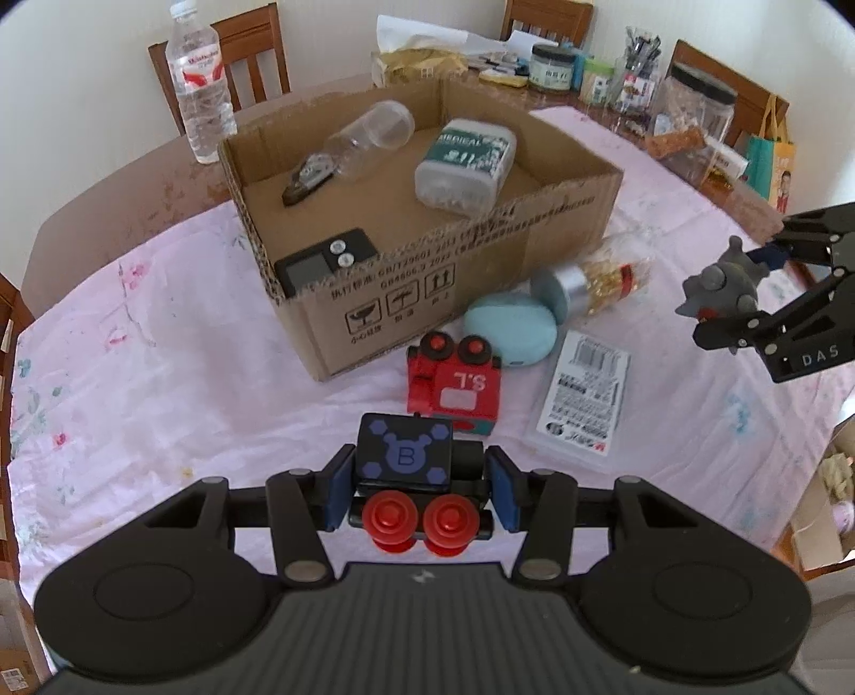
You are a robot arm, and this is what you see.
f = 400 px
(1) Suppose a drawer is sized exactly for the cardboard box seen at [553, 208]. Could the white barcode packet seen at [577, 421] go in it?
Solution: yes
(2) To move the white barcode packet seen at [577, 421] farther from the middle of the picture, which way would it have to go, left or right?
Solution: right
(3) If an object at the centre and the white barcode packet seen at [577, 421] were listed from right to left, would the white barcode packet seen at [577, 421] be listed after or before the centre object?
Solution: before
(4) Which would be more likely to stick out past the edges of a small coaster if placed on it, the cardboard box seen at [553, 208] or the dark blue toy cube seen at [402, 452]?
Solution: the cardboard box
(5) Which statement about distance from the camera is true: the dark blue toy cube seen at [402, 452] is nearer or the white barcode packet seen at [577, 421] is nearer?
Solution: the dark blue toy cube is nearer
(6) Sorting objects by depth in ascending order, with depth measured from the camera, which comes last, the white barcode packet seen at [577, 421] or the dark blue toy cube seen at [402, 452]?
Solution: the white barcode packet
